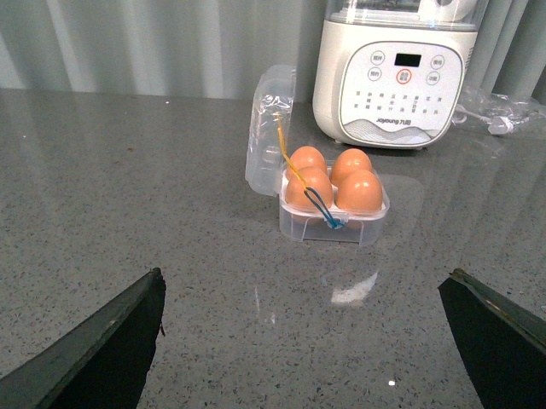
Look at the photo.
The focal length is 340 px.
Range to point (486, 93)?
63.8 cm
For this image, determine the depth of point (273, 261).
29.7 cm
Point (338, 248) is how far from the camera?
31.6 cm
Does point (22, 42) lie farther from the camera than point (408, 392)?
Yes
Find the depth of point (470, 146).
57.5 cm
